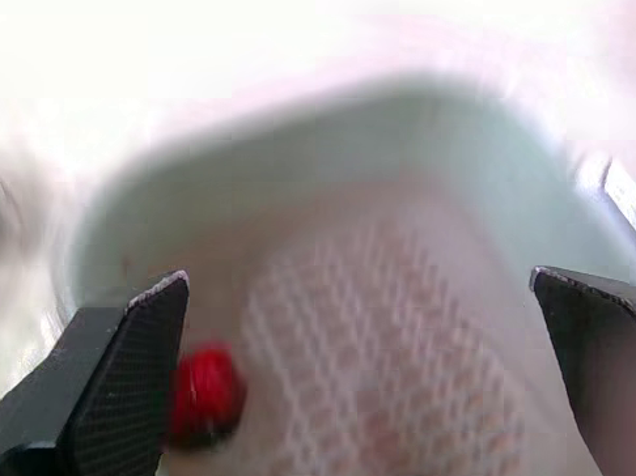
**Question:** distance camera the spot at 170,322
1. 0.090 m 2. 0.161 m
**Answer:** 1

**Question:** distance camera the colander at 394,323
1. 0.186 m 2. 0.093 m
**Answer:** 1

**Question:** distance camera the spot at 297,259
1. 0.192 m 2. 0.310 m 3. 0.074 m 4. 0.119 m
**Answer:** 1

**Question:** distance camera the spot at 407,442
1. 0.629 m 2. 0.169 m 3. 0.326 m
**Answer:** 2

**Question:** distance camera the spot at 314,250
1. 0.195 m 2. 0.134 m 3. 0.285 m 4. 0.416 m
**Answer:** 1

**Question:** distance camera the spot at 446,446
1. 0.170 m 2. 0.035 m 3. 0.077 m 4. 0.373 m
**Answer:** 1

